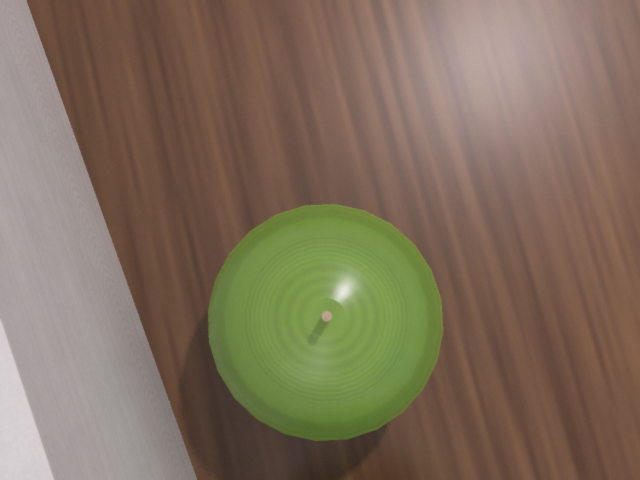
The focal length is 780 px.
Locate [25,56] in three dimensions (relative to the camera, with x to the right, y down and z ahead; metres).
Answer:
(-0.092, -0.058, 0.246)

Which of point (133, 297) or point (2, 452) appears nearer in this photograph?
point (2, 452)

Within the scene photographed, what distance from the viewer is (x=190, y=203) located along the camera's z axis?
0.270 meters

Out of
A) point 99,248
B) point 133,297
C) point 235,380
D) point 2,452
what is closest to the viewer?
point 2,452

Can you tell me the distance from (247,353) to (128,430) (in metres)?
0.036

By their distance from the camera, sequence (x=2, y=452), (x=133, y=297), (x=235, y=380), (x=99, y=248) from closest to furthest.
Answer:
(x=2, y=452) → (x=235, y=380) → (x=99, y=248) → (x=133, y=297)

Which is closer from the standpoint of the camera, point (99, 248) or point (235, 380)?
point (235, 380)

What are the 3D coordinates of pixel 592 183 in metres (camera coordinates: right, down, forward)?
(0.094, -0.020, 0.271)

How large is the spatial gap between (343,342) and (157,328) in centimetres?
8.8

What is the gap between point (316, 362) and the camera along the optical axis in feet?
0.662

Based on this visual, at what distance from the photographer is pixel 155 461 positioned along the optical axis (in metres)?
0.216

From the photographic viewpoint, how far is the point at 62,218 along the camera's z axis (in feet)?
0.708

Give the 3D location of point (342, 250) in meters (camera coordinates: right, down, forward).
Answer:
(0.006, 0.003, 0.208)

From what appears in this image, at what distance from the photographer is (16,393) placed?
0.144 metres

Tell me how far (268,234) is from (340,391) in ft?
0.155

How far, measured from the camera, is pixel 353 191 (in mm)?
271

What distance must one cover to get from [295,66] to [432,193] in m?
0.066

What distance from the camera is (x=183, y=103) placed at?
0.275 metres

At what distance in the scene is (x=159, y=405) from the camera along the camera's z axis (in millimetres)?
245

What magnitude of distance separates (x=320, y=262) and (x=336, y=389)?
0.109 ft

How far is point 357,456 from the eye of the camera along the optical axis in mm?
259

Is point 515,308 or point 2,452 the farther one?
point 515,308

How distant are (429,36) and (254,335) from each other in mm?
134
